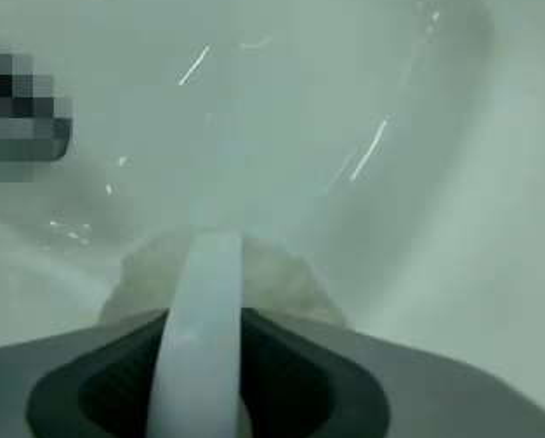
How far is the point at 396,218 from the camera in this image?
0.257 m

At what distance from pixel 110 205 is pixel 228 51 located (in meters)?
0.207

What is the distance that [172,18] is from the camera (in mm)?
209

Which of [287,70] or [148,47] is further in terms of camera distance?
[287,70]

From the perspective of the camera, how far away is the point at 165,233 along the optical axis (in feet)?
0.860

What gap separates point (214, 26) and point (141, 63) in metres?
0.087

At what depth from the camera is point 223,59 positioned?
23.7cm

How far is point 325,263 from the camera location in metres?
0.276

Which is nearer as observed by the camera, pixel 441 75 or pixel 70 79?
pixel 70 79

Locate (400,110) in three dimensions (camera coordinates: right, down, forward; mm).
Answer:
(145, -115, 270)

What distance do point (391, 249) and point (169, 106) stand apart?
0.854 feet

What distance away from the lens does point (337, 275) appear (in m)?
0.269

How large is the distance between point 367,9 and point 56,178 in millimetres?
404

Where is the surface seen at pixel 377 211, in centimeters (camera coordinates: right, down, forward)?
(10.6, -0.6, 26.6)

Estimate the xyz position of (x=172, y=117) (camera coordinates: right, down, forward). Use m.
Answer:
(-0.100, -0.103, 0.240)

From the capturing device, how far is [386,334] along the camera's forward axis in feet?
0.750

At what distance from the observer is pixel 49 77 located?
18.4 cm

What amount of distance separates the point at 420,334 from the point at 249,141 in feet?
0.789

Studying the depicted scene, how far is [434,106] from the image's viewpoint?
0.851 ft

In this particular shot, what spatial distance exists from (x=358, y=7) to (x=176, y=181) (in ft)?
0.967
